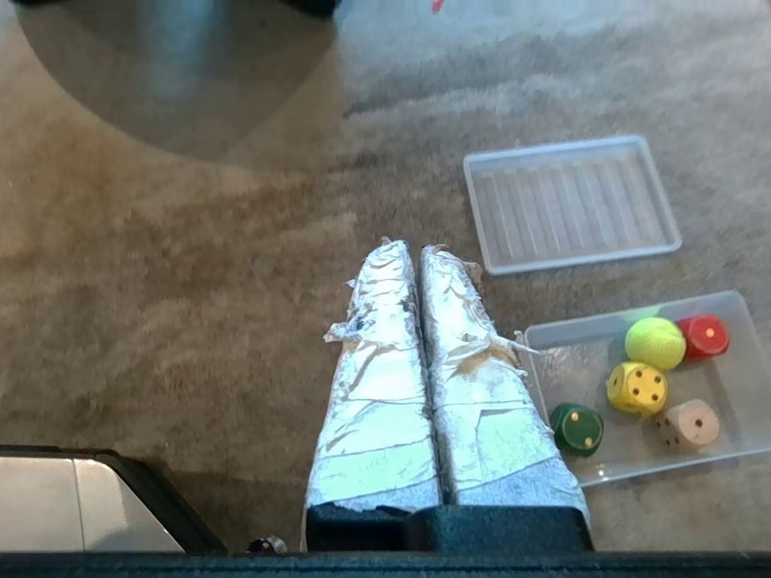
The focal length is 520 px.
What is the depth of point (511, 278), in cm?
70.0
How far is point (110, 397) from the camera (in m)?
0.66
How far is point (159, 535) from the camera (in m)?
0.39
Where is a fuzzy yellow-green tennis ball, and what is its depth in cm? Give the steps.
Pixel: (654, 339)
Opposite edges: (648, 364), (664, 319)
Size in pixels = sqrt((664 - 648)**2 + (364 - 319)**2) = 48 px
Actual size ~ 5.8 cm
Distance = focal length * actual size / size in pixels = 520 * 5.8 / 48 = 62.8 cm
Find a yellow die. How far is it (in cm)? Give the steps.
Pixel: (637, 384)
Opposite edges: (634, 412), (639, 363)
Size in pixels = sqrt((639 - 634)**2 + (412 - 363)**2) = 49 px
Actual size ~ 5.7 cm
Distance = focal length * actual size / size in pixels = 520 * 5.7 / 49 = 60.5 cm
